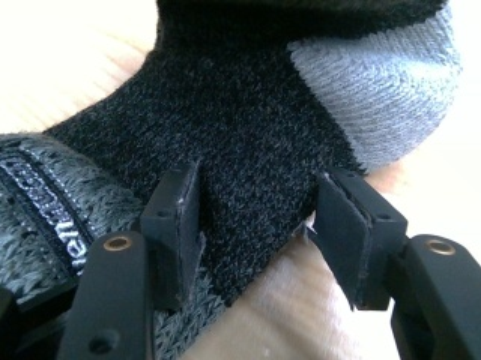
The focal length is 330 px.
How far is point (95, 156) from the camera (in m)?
0.102
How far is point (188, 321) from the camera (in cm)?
8.5
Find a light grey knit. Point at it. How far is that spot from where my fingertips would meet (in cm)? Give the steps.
Where the fingertips would meet: at (258, 198), depth ~ 11.2 cm
Light grey knit: at (379, 78), depth ~ 11.3 cm
Ahead = object depth - fingertip depth = 11.3 - 11.2 = 0.1 cm
Right of the fingertips ~ 4.2 cm
Down from the fingertips ~ -4.2 cm
Straight-line distance = sqrt(ahead**2 + right**2 + down**2) = sqrt(0.1**2 + 4.2**2 + (-4.2)**2) = 5.9 cm
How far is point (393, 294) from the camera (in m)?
0.069
